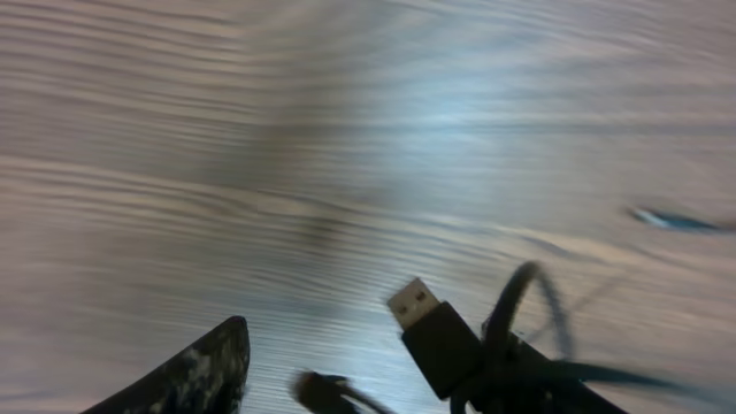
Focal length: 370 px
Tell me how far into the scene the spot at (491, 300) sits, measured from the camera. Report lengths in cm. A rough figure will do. I'd say 26 centimeters.
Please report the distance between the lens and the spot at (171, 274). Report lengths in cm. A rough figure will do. I'd estimate 25 centimeters.
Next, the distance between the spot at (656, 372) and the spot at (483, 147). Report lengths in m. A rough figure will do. Somewhere around 0.21 meters.
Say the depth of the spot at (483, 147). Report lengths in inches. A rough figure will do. I'd estimate 9 inches.
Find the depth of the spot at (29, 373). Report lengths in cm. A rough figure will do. The spot at (29, 373) sits about 26 centimeters away.
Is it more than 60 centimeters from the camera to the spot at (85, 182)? Nope
